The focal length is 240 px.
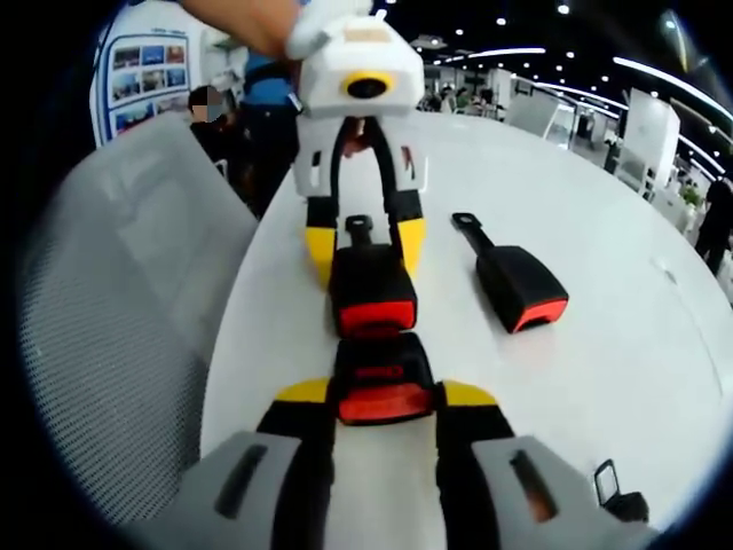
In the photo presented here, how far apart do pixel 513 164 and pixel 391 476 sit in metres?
0.581

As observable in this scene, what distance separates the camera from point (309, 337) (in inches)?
6.12

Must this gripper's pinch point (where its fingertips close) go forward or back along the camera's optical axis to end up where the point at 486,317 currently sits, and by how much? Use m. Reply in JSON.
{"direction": "forward", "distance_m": 0.034}

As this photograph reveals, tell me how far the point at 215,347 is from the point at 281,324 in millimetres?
58

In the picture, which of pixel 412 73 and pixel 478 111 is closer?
pixel 412 73

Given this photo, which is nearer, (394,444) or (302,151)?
(394,444)

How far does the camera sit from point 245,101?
0.703 metres

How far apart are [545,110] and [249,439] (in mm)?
1690

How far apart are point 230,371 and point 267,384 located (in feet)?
0.105

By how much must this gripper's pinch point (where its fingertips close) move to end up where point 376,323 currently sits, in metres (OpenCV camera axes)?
(-0.005, -0.035, 0.012)

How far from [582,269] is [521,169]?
0.338 meters

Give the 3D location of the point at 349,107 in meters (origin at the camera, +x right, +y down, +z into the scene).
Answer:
(-0.018, -0.110, 0.127)

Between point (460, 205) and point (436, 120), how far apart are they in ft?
2.994

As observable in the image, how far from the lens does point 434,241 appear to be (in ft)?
0.747

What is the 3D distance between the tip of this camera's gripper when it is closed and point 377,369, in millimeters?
27

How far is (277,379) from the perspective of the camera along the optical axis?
0.133 meters

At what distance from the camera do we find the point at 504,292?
14.7 centimetres

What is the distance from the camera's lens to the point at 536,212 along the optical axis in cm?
27.5

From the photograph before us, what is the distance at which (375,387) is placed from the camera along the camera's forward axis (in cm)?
10.1

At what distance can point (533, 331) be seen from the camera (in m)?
0.147

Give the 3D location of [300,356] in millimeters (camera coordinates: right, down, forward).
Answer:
(-50, 51, 145)

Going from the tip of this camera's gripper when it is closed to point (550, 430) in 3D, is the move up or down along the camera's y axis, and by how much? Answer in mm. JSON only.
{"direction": "down", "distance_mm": 29}

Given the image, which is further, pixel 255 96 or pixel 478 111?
pixel 478 111

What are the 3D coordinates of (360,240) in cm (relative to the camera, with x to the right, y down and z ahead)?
(-1.7, -3.5, 22.3)

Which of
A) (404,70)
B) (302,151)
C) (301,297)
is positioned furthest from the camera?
(301,297)

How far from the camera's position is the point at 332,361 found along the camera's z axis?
14.2cm

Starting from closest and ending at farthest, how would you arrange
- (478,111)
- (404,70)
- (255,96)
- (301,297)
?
(404,70), (301,297), (255,96), (478,111)
